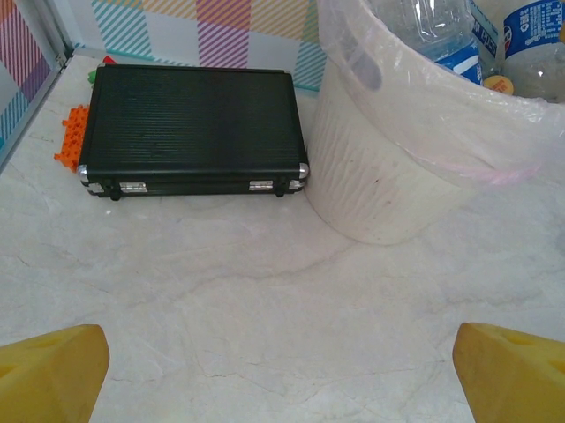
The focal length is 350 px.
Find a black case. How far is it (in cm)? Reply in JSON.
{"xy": [173, 131], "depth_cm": 47.3}
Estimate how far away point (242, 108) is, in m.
0.509
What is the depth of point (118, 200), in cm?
48.3
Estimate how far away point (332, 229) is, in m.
0.506
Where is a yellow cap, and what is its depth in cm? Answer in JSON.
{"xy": [497, 83], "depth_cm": 32.4}
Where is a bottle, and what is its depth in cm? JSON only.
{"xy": [434, 26], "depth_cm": 26.4}
